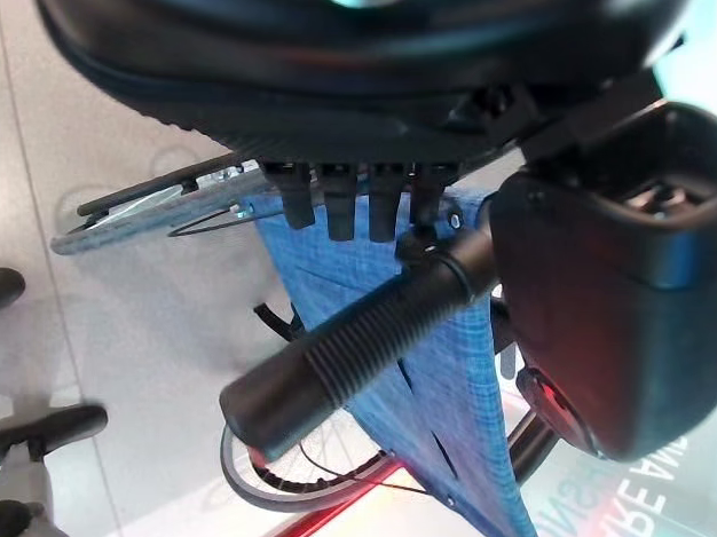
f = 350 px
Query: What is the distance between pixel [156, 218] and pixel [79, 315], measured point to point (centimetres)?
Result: 49.6 cm.
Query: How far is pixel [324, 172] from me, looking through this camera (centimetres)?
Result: 10.6 cm.
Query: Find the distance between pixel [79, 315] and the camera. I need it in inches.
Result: 25.7 in.
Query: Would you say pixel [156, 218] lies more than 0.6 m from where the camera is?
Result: No.
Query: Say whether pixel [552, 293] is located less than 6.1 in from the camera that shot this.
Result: Yes.
